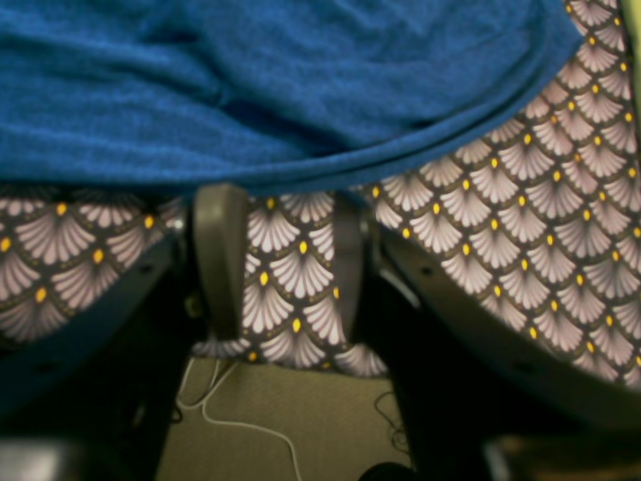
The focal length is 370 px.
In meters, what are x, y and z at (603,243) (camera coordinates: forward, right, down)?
(0.243, 0.175, 0.002)

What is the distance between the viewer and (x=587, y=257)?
23.9 centimetres

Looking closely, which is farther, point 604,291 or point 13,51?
point 604,291

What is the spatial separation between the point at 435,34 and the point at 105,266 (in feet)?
0.768

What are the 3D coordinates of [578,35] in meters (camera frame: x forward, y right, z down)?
(0.264, 0.175, -0.140)

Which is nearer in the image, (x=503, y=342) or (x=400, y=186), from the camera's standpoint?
(x=503, y=342)

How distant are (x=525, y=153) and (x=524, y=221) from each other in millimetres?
44

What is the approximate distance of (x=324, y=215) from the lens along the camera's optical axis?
0.200 metres

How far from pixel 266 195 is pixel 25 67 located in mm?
131

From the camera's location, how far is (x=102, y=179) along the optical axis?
16.0 cm

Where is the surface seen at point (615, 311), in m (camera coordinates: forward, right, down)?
(0.237, 0.178, 0.043)

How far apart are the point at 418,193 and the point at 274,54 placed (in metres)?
0.110

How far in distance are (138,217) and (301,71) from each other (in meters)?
0.118

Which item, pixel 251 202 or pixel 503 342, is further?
pixel 251 202

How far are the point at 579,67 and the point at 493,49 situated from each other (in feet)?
0.244

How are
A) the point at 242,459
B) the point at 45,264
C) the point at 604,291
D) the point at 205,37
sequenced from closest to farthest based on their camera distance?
the point at 45,264 < the point at 205,37 < the point at 604,291 < the point at 242,459

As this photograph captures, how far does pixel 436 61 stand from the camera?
0.231m

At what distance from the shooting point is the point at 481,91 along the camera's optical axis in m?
0.235

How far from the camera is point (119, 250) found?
0.539ft

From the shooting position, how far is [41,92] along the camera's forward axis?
16.4cm

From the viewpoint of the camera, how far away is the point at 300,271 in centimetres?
18.9

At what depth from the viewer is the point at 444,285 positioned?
3.08 inches

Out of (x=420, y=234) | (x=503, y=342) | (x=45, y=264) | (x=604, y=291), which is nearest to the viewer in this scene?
(x=503, y=342)
